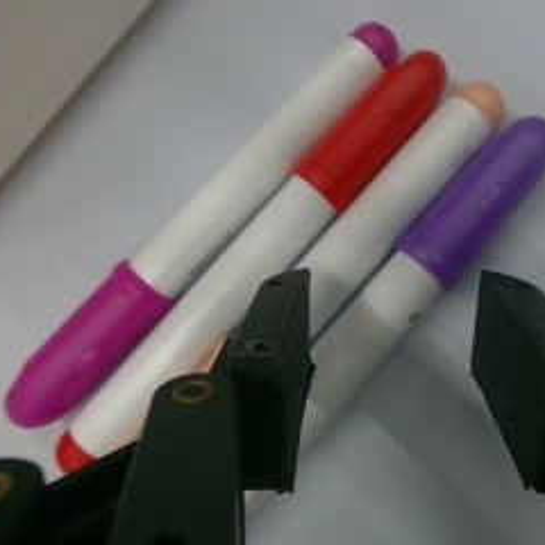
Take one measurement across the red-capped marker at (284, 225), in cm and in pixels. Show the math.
Real size ≈ 13.5 cm
Opposite edges: (64, 468), (438, 57)
Size in the image = √((438 − 64)² + (468 − 57)²) = 556 px
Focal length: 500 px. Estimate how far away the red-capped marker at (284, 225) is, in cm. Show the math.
Depth = focal length × real size ÷ size in the image = 500 × 13.5 ÷ 556 = 12.1 cm
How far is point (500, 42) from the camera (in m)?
0.137
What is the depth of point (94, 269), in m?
0.138
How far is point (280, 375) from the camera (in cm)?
6.9
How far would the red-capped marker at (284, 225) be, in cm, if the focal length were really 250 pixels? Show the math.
Depth = focal length × real size ÷ size in the image = 250 × 13.5 ÷ 556 = 6.1 cm
